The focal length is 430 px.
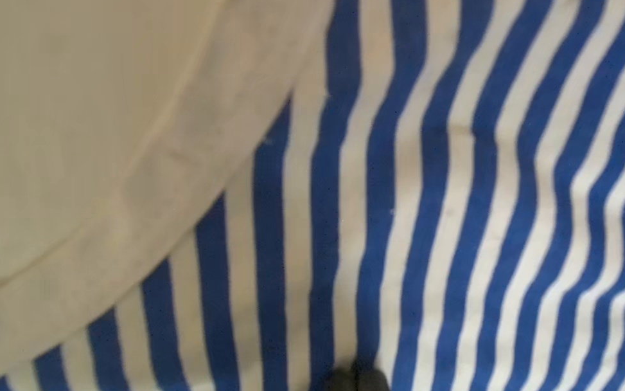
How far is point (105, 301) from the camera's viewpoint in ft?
0.280

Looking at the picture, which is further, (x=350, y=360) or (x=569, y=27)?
(x=350, y=360)

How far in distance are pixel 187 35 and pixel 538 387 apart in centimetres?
11.0

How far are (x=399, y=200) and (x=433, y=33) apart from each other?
3.0 centimetres

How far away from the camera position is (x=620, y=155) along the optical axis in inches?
3.34

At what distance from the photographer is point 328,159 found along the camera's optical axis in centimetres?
7.7

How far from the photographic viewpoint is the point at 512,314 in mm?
97

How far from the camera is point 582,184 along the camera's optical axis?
0.283 feet

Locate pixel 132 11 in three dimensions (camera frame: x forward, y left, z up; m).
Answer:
(0.068, 0.027, 0.027)

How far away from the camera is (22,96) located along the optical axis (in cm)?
7.2

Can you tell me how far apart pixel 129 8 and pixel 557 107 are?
0.078 metres

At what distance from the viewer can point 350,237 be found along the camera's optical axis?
84 mm

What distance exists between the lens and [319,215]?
8.2 cm

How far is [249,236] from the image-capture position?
82mm

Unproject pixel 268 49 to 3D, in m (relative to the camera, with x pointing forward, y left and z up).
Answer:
(0.068, 0.007, 0.022)

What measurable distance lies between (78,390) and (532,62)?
105 mm

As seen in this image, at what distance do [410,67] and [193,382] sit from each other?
7.3 centimetres

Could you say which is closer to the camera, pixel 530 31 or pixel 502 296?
pixel 530 31

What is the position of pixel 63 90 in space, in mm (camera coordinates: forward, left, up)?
(72, 39, 16)
